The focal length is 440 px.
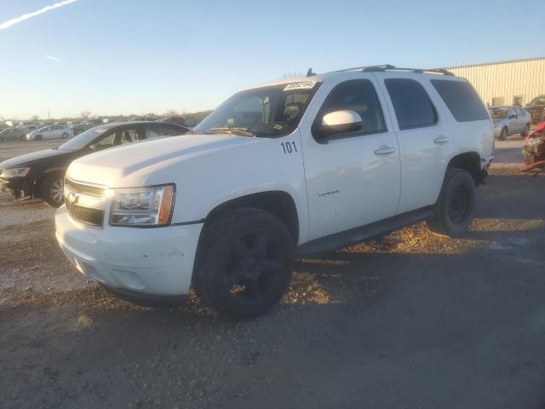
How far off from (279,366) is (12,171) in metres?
7.13

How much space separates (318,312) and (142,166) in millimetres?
1837

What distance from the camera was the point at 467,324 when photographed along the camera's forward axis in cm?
339

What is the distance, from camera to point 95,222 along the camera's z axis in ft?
10.3

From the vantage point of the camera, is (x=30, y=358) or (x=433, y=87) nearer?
(x=30, y=358)

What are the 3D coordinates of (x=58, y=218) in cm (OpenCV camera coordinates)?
(-181, 12, 371)

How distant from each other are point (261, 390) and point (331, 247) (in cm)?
153

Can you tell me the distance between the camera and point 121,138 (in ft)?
29.0

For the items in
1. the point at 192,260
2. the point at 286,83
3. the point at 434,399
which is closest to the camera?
the point at 434,399

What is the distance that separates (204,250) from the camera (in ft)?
10.3

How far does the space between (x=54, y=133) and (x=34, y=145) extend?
9.92 meters

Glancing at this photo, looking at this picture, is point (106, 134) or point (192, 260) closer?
point (192, 260)

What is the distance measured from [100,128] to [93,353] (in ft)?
21.9

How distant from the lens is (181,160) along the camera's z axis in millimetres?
3102

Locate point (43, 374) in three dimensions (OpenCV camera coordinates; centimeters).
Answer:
(-150, 111, 288)

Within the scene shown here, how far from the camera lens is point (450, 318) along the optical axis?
3496 mm

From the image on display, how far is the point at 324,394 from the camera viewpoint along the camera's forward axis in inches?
103

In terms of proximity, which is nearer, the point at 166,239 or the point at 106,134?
the point at 166,239

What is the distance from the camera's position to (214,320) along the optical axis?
354 centimetres

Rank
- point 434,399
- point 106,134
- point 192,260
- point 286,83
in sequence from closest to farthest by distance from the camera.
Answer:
1. point 434,399
2. point 192,260
3. point 286,83
4. point 106,134

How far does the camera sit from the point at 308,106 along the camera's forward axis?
3.84 meters

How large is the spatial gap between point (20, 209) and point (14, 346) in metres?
5.86

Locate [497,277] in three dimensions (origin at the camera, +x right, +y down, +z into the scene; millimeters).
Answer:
(2194, 709, 4273)
